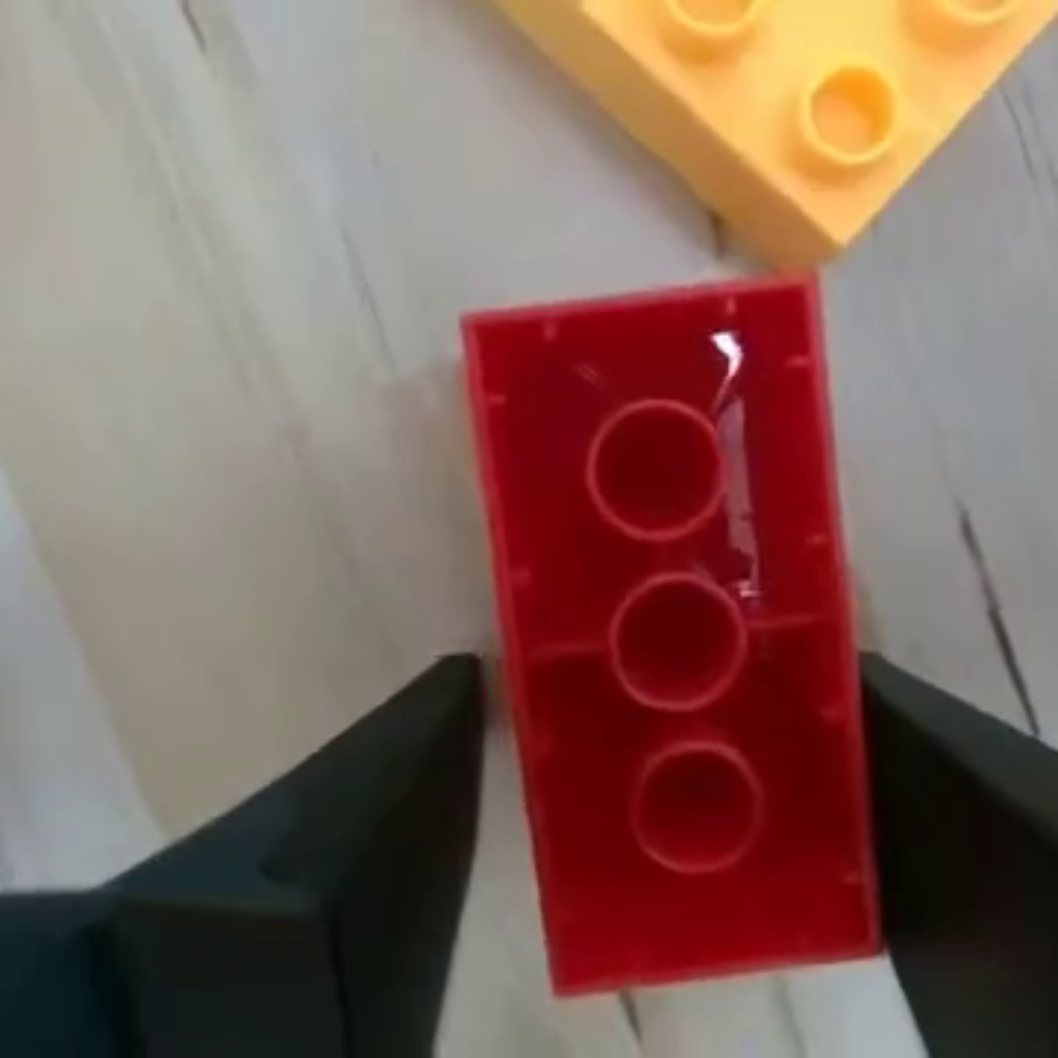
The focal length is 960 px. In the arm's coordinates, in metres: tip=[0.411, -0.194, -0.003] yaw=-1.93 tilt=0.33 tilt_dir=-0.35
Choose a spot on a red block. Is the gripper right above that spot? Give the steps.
Red block: at (677, 624)
Spot straight below the gripper: (657, 698)
Gap right in the picture ≈ 0.000 m
Gap up in the picture ≈ 0.011 m
Picture right, in the arm's axes = (cos(yaw), sin(yaw)) = (cos(-1.93), sin(-1.93)) = (-0.352, -0.936)
Picture up, in the arm's axes = (-sin(yaw), cos(yaw)) = (0.936, -0.352)
Move = gap right × picture right + gap up × picture up = 0.000 × (-0.352, -0.936) + 0.011 × (0.936, -0.352) = (0.010, -0.004) m
New position = tip + move = (0.411, -0.194) + (0.010, -0.004) = (0.421, -0.198) m
Distance to move = √(0.010² + (-0.004)²) = 0.011 m
Lined up (within 0.02 m)? 0.011 < 0.02, so yes
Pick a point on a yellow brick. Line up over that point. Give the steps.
Yellow brick: at (818, 86)
Spot straight below the gripper: (657, 698)
Gap right in the picture ≈ 0.013 m
Gap up in the picture ≈ 0.060 m
Picture right, in the arm's axes = (cos(yaw), sin(yaw)) = (cos(-1.93), sin(-1.93)) = (-0.352, -0.936)
Picture up, in the arm's axes = (-sin(yaw), cos(yaw)) = (0.936, -0.352)
Move = gap right × picture right + gap up × picture up = 0.013 × (-0.352, -0.936) + 0.060 × (0.936, -0.352) = (0.052, -0.033) m
New position = tip + move = (0.411, -0.194) + (0.052, -0.033) = (0.463, -0.227) m
Distance to move = √(0.052² + (-0.033)²) = 0.062 m
Lined up to begin with (within 0.02 m)? 0.062 ≥ 0.02, so no
